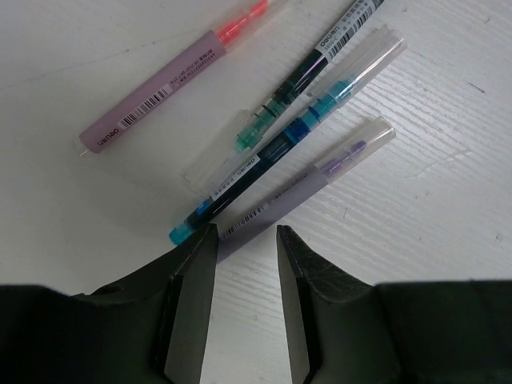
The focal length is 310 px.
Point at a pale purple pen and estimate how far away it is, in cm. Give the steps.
Location: (370, 138)
Edge pixels: (293, 178), (308, 198)
Apparent size = sqrt((308 - 293)^2 + (198 - 178)^2) = 25 px
Actual size: about 1.2 cm
Depth = focal length * actual size / apparent size = 310 * 1.2 / 25 = 14.9 cm
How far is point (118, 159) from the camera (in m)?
0.15
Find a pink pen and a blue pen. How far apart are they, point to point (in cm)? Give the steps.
Pink pen: pixel (210, 47), depth: about 13.6 cm
Blue pen: pixel (385, 44), depth: about 14.5 cm
Difference in the image plane: about 8.0 cm
Depth difference = 14.5 - 13.6 = 0.9 cm
Straight-line distance = sqrt(difference in the image plane^2 + depth difference^2) = sqrt(8.0^2 + 0.9^2) = 8.1 cm
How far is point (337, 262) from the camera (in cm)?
16.9
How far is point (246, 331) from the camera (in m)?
0.18
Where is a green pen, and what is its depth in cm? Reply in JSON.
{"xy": [228, 151], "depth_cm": 15.2}
